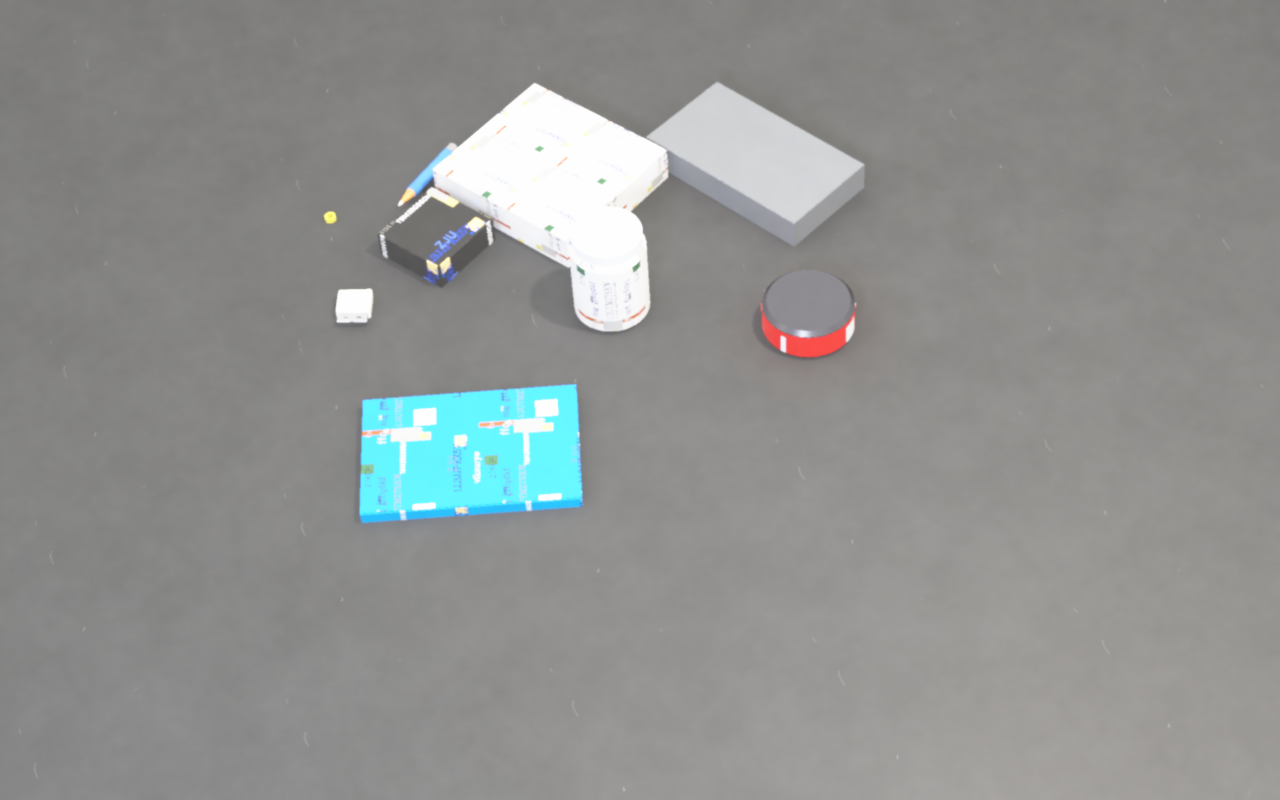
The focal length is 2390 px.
Find the real distance, not the image one, between the can at (808, 313) and the plug at (354, 307).
Answer:
I get 0.42 m.
what is distance of the can at (808, 313) to the camera
Answer:
It's about 2.17 m away.
Would you say the box at (549, 169) lies more than 5 m from where the camera is? Reply YES or NO.
Answer:
NO.
